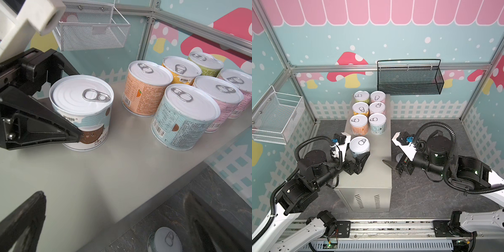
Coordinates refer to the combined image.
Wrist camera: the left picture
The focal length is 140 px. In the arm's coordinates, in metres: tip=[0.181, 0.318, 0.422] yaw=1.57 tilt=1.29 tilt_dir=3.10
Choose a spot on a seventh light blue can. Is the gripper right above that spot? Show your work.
Seventh light blue can: at (82, 98)
Going straight down, the gripper lands at: (103, 226)
Offset right in the image ≈ -0.036 m
Offset up in the image ≈ 0.103 m
Image right, in the arm's axes = (cos(yaw), sin(yaw)) = (cos(1.57), sin(1.57)) = (0.001, 1.000)
Image up, in the arm's axes = (-sin(yaw), cos(yaw)) = (-1.000, 0.001)
Move = offset right · image right + offset up · image up = -0.036 · (0.001, 1.000) + 0.103 · (-1.000, 0.001) = (-0.103, -0.036) m
Goal = tip + move = (0.181, 0.318) + (-0.103, -0.036) = (0.078, 0.282) m
Length of the move = √((-0.103)² + (-0.036)²) = 0.109 m
Lined up (within 0.02 m)? 0.109 ≥ 0.02, so no
